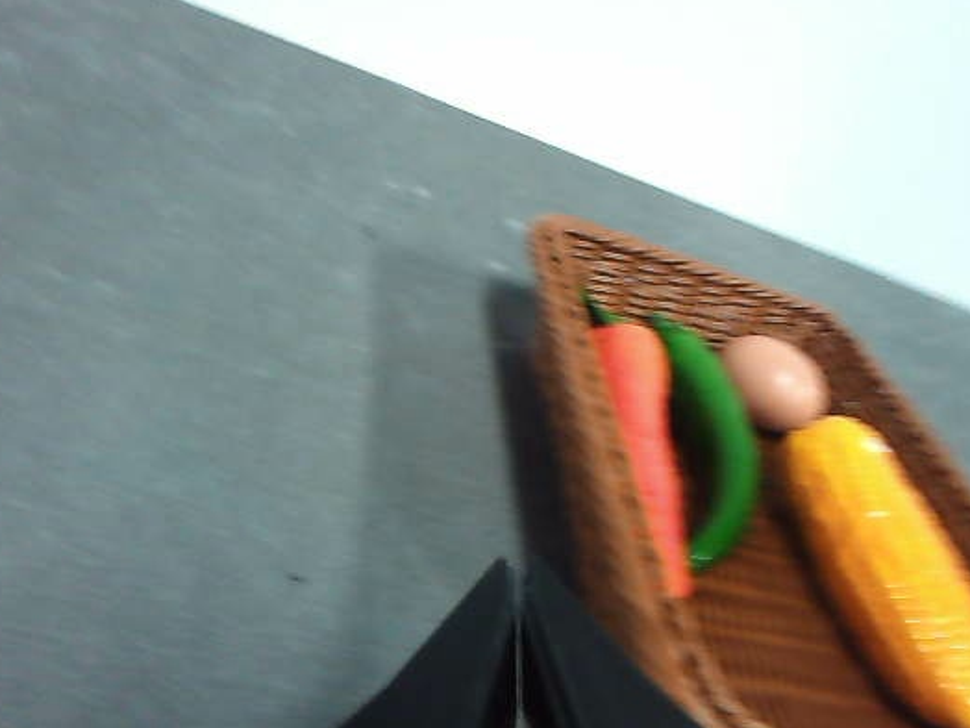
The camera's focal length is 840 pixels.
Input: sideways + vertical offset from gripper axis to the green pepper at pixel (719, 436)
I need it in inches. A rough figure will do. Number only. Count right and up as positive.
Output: (3, -3)
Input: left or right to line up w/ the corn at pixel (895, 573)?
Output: right
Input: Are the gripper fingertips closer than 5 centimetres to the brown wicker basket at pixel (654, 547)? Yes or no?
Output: no
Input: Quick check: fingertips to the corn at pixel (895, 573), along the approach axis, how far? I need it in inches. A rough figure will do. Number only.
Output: 7
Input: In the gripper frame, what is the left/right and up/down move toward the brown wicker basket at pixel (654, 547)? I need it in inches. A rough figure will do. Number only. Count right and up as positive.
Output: (1, -2)
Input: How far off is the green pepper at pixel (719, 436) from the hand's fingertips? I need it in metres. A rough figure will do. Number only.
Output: 0.26
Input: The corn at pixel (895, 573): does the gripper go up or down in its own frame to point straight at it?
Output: down
